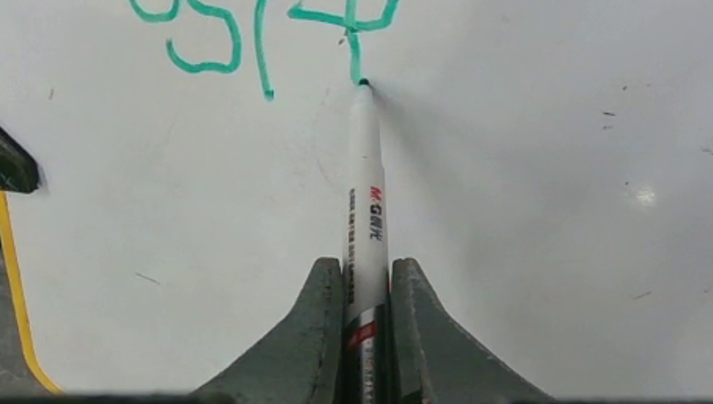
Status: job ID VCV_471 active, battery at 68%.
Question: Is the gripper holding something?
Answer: Yes, it is.

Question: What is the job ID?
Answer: VCV_471

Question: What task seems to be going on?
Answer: The gripper is writing on a white board with a marker.

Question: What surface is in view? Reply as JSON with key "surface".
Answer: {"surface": "whiteboard"}

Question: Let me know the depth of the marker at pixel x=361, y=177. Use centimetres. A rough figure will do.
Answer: 16 cm

